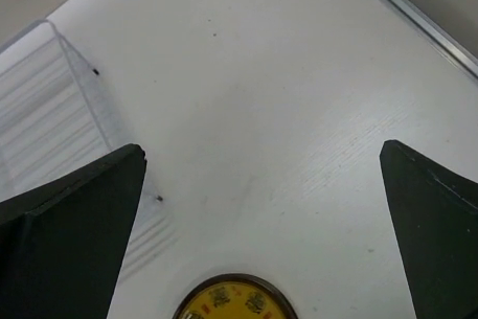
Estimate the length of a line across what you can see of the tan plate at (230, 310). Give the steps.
Actual span ≈ 13.1 cm
Edge pixels: (177, 310), (292, 310)
Span in the image = 292 - 177 = 115 px
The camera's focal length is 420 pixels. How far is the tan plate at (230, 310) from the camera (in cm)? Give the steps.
Depth = focal length · actual span / span in the image = 420 · 13.1 / 115 = 47.8 cm
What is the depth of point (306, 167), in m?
0.506
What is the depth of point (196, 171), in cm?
54.0
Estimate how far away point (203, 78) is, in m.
0.584
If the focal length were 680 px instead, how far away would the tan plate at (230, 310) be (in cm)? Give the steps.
Depth = focal length · actual span / span in the image = 680 · 13.1 / 115 = 77.5 cm
